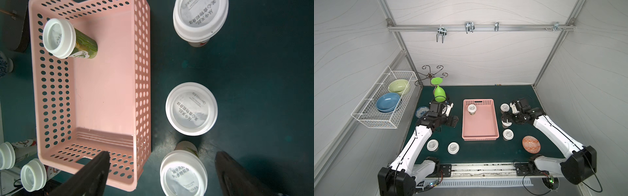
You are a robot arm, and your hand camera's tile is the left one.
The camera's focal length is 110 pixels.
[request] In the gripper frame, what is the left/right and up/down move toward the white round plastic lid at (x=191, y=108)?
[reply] right 1.8 inches; up 0.1 inches
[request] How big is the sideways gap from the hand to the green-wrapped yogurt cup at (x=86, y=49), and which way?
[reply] left 6.8 inches
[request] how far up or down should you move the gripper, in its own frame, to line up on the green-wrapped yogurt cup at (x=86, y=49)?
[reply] up 2.5 inches
